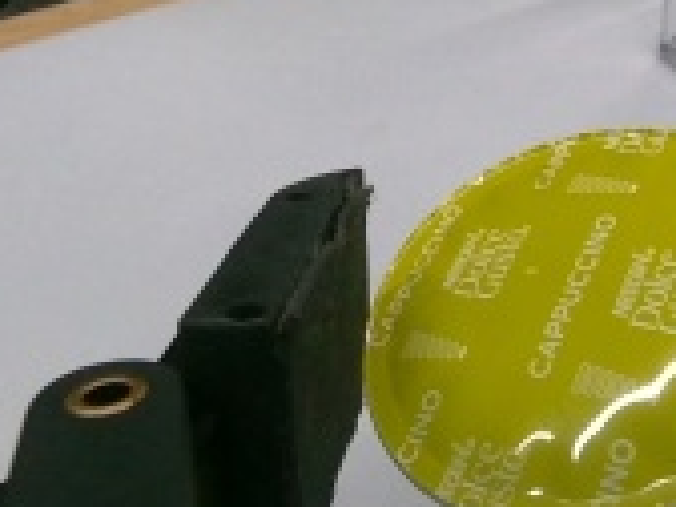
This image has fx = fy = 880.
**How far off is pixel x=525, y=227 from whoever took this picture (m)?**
0.094 m

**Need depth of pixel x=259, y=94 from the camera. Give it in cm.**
33.2 cm

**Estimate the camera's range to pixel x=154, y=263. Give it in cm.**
28.2 cm

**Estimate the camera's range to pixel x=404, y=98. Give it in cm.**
31.6 cm

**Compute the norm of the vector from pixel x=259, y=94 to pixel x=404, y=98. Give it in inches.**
2.2 in

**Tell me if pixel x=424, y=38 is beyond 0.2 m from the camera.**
Yes

